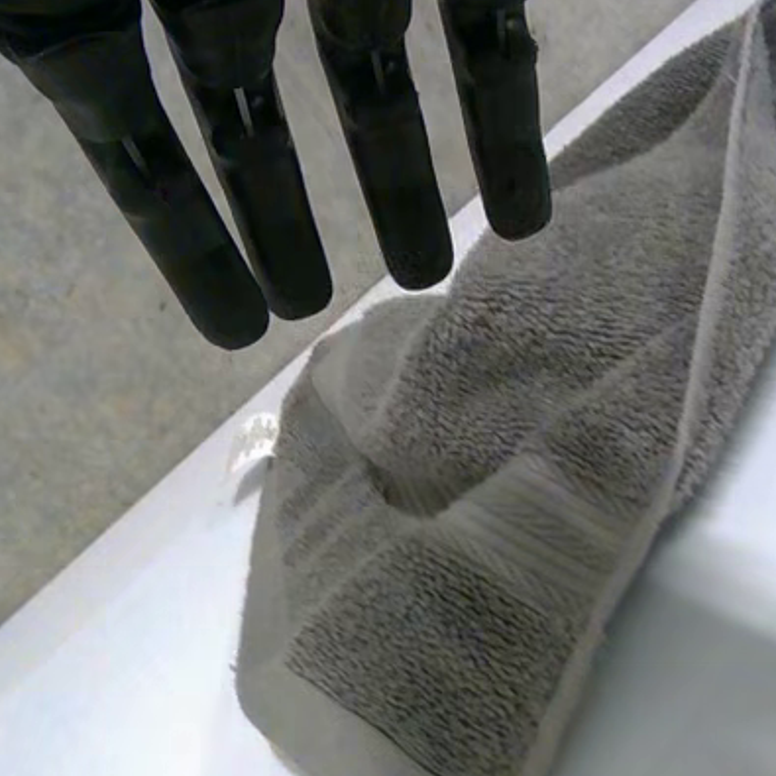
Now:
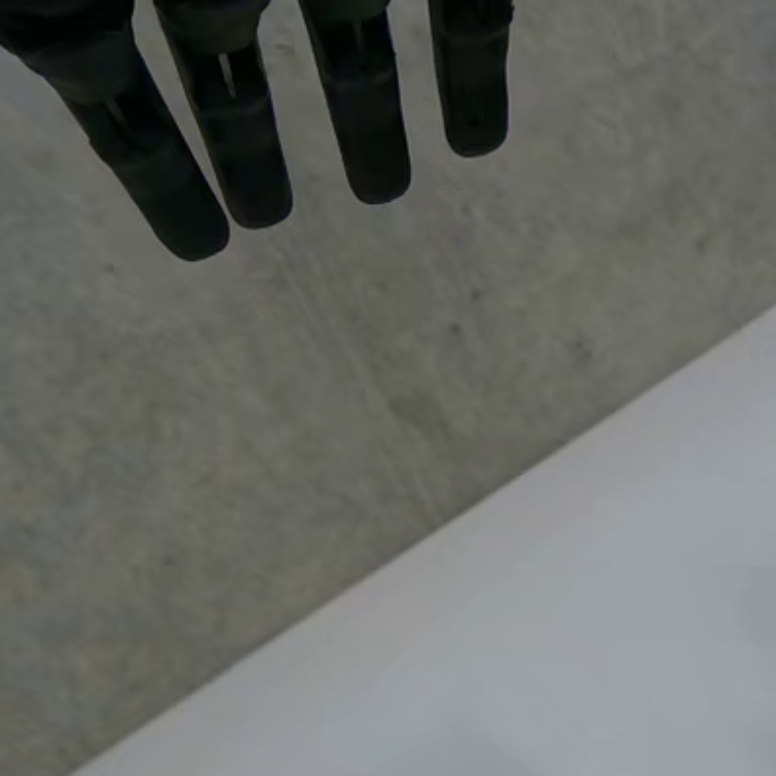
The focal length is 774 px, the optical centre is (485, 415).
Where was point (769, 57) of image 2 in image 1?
out of view
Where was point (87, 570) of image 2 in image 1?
[88, 324]
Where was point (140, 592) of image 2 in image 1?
[145, 339]
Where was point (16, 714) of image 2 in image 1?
[61, 465]
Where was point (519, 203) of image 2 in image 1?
out of view
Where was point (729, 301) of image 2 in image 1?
out of view
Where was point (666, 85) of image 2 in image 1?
out of view
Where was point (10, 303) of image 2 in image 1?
out of view
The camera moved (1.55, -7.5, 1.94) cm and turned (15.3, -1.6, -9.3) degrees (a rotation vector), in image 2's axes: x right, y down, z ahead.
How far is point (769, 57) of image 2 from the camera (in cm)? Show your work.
Match in image 1: out of view, so can't triangulate
Estimated depth ~ 89.2 cm
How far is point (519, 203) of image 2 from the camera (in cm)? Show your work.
Match in image 1: out of view, so can't triangulate
Estimated depth ~ 74.3 cm
